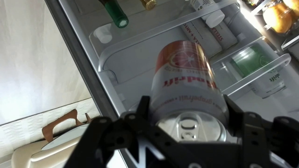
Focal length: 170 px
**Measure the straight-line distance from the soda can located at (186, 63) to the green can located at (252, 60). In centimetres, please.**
I get 30.6 cm.

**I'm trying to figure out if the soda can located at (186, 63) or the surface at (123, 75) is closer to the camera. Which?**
The soda can located at (186, 63), by the look of it.

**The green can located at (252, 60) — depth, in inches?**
It's 15.3 in away.

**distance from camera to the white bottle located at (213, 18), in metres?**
0.425 m.

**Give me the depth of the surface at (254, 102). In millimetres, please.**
Somewhere near 395 mm.

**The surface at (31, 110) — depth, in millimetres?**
2346 mm or so.

